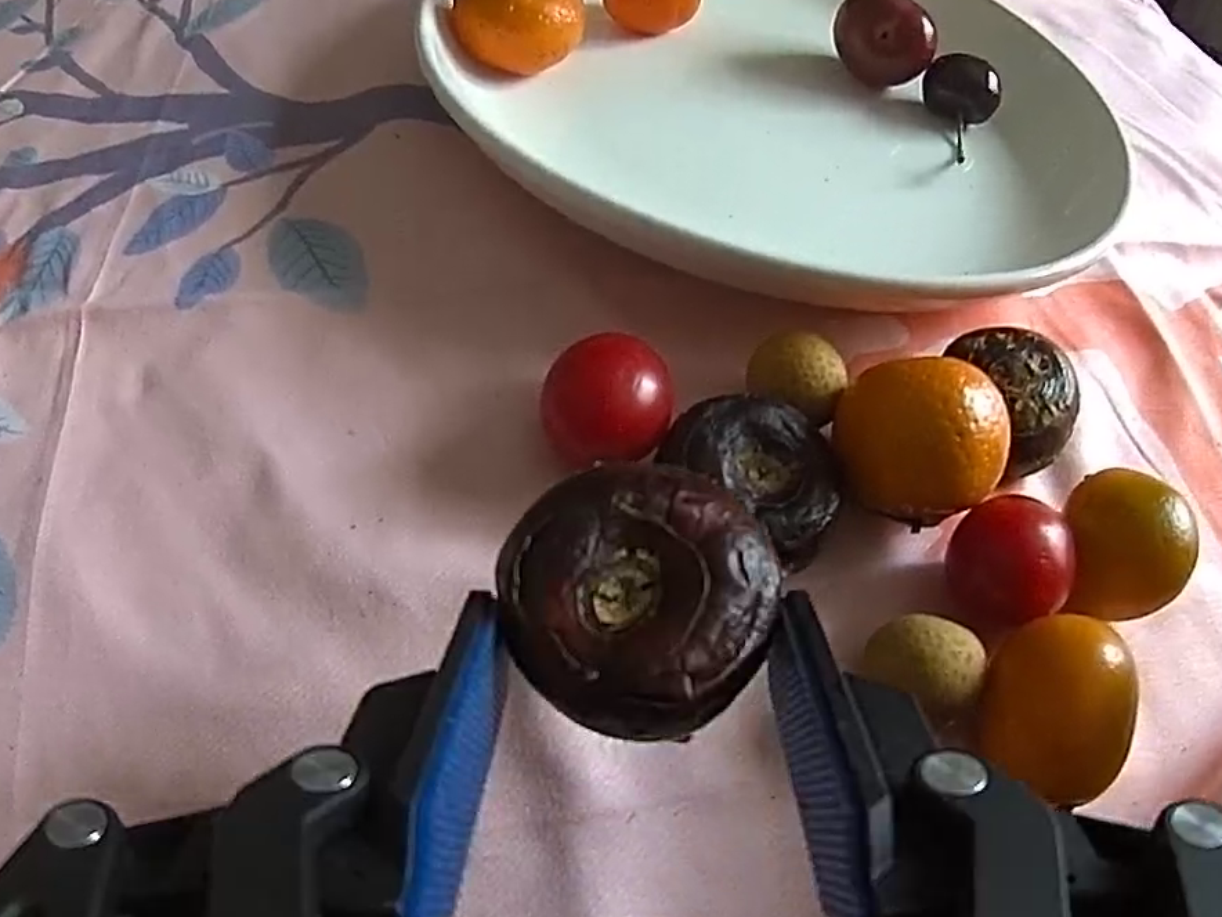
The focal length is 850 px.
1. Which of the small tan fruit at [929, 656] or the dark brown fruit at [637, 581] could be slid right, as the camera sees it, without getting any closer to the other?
the small tan fruit
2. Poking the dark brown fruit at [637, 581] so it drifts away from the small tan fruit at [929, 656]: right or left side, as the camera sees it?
right
